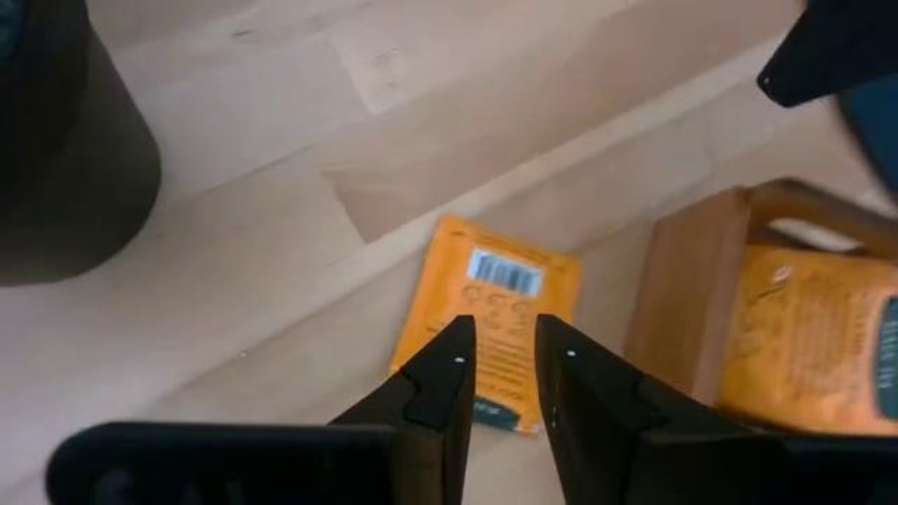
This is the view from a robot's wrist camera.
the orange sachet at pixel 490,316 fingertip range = 7.2 cm
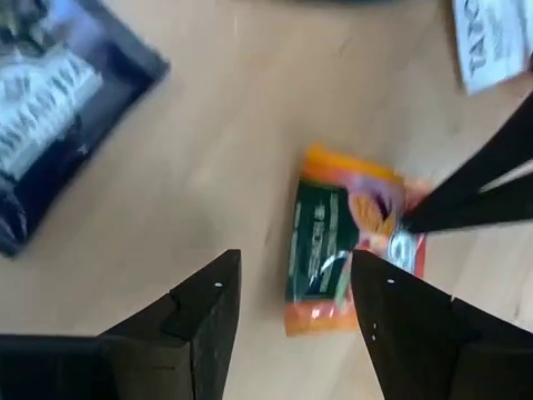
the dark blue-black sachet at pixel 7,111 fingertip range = 8.3 cm
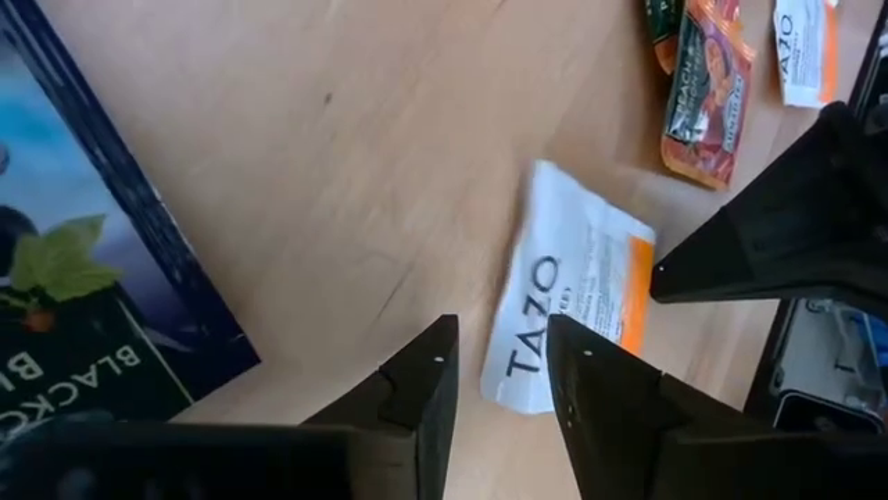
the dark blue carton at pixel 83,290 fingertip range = 7.9 cm
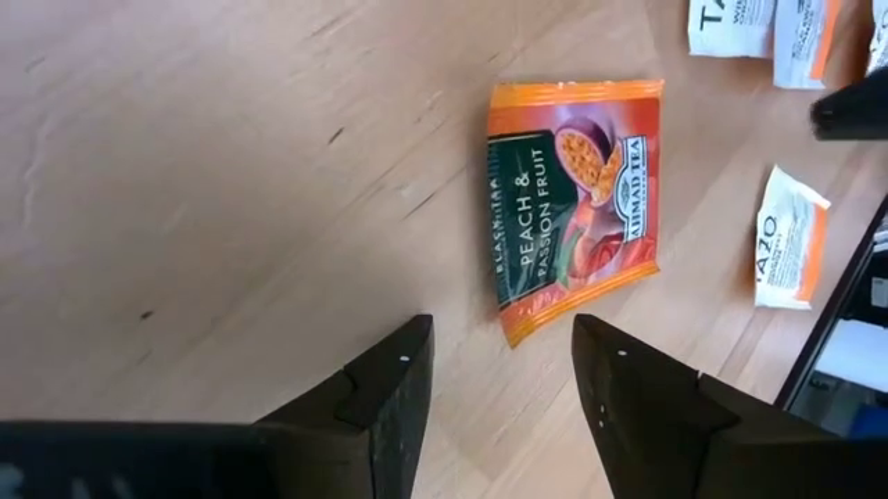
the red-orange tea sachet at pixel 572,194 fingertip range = 4.3 cm
